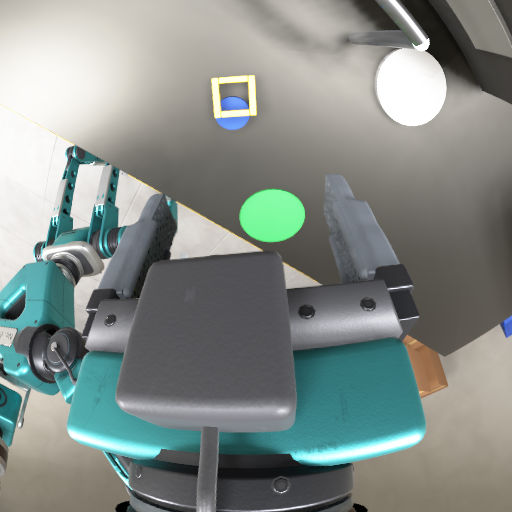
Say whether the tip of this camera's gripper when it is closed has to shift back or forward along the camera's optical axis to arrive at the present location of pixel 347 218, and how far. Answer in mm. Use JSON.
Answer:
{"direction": "back", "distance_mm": 44}

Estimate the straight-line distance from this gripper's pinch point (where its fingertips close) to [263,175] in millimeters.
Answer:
262

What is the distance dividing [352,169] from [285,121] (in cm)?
13.5

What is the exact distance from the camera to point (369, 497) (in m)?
1.925

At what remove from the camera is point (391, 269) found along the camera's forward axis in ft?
0.281

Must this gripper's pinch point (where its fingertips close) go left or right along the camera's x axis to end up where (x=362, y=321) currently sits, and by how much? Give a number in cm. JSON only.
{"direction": "right", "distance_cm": 3.5}

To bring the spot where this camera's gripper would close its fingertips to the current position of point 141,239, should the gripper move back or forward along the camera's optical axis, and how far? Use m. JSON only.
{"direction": "back", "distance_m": 0.037}

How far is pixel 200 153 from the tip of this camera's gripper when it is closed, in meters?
0.258

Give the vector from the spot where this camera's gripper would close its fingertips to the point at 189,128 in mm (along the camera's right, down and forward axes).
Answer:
(-90, -151, 185)

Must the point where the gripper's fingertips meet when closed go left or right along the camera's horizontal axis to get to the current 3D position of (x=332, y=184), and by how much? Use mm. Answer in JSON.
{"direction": "right", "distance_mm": 47}

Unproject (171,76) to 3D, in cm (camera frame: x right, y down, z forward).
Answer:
(-11.3, -24.1, 28.2)

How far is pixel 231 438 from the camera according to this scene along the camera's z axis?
4.7 cm

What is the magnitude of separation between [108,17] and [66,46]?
7.9 cm

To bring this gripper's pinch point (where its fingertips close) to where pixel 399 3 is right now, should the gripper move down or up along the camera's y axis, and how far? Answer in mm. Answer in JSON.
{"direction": "up", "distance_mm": 151}

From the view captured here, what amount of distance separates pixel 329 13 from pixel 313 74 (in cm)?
9.2

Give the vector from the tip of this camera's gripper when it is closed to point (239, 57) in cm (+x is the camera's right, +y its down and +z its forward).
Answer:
(-1.5, -22.2, 11.5)

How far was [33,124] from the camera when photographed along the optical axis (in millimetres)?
973

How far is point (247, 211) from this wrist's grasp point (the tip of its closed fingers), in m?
0.292

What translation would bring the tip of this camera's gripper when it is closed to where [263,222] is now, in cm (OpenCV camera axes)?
(1.9, -2.6, 30.6)

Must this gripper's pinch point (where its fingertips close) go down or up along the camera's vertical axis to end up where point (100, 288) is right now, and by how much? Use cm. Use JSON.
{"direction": "down", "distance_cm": 4.7}
